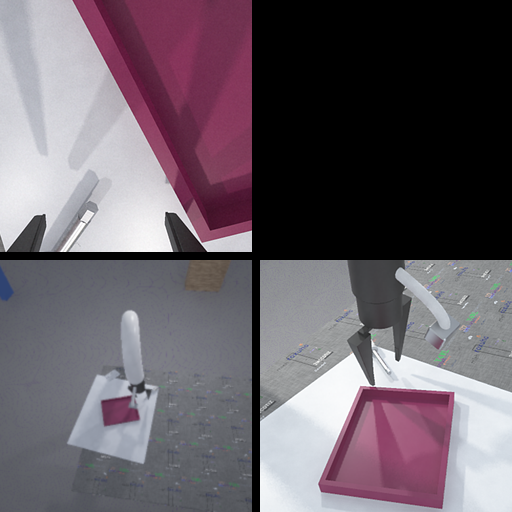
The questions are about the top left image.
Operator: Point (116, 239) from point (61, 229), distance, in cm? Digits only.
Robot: 3.6
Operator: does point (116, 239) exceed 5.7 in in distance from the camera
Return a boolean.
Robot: true
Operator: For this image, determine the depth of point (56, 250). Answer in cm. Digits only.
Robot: 18.2
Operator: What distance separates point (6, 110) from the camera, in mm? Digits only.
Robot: 152
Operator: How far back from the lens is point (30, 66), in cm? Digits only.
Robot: 14.0
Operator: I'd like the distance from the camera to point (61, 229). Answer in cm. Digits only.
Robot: 19.0
